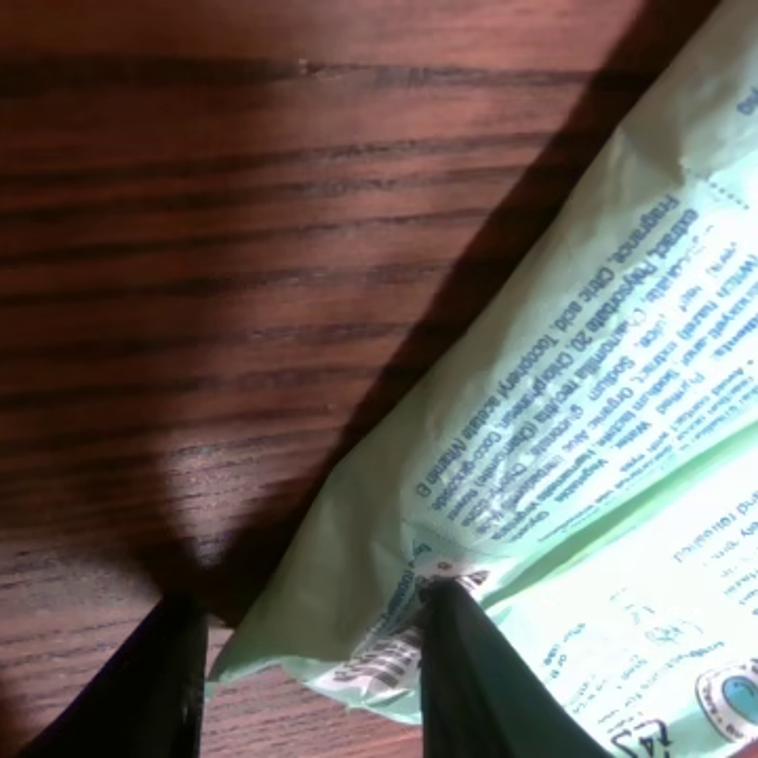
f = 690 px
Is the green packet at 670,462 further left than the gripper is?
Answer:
nope
